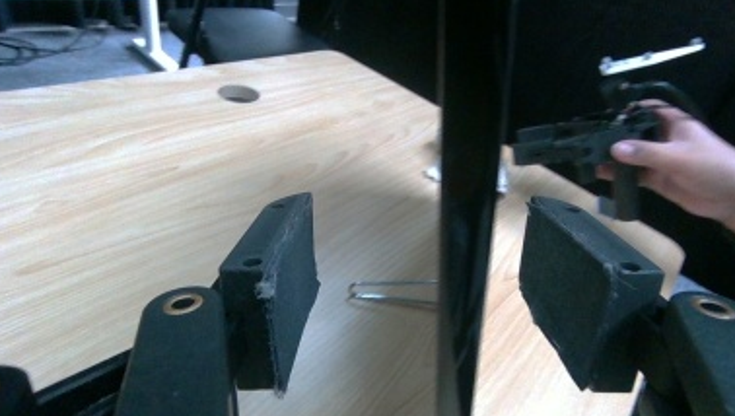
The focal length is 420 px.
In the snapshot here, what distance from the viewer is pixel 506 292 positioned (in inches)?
14.13

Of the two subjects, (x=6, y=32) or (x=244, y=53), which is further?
(x=6, y=32)

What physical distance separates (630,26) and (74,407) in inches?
51.81

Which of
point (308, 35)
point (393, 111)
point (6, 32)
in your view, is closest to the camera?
point (393, 111)

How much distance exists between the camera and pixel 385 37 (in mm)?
1343

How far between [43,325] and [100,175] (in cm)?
15.1

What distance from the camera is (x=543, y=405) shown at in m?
0.279

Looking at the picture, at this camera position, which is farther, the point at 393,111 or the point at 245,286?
the point at 393,111

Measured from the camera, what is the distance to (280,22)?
1.272 m

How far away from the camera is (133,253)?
30.9cm

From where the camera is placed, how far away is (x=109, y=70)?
1.684 meters

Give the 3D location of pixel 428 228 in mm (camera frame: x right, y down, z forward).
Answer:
(59, 20, 405)

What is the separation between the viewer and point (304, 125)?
50.6 cm

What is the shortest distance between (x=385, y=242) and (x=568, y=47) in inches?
42.11

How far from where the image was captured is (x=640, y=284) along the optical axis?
69 mm

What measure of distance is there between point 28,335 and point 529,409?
31.1 centimetres

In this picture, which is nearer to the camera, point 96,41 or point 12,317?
point 12,317

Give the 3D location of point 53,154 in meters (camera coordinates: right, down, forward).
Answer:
(-0.271, -0.046, 0.372)

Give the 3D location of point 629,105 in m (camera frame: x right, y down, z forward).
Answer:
(0.249, -0.097, 0.393)

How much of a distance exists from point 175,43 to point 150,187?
1844mm

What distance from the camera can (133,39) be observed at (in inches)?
76.04

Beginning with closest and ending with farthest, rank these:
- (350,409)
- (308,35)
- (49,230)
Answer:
(350,409) → (49,230) → (308,35)

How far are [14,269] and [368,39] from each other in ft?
4.173
